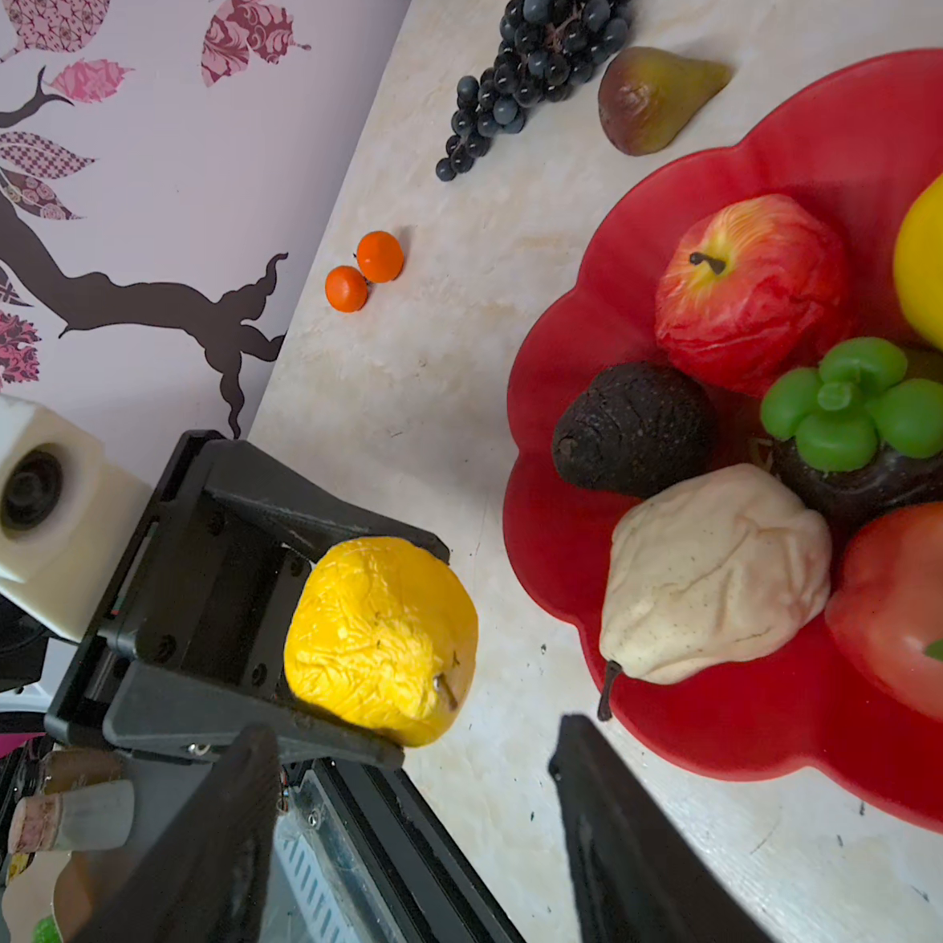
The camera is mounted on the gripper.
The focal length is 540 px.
Determine whether the dark green-topped fruit located at (865, 430) or the red apple located at (749, 291) is closer to the camera.
(A) the dark green-topped fruit
(B) the red apple
A

For this image, determine the depth of the avocado located at (634, 437).
(A) 222 mm
(B) 104 mm
A

Measure how far the red apple located at (749, 291) and the cream pear located at (714, 572) are from each other.
(A) 97 mm
(B) 23 mm
(C) 11 mm
(D) 47 mm
A

More than 200 mm wide: is that true of the avocado located at (634, 437)?
(A) No
(B) Yes
A

Estimate how far from the lens the cream pear located at (714, 572) is.
(A) 393 mm
(B) 88 mm
(C) 42 mm
(D) 186 mm
D

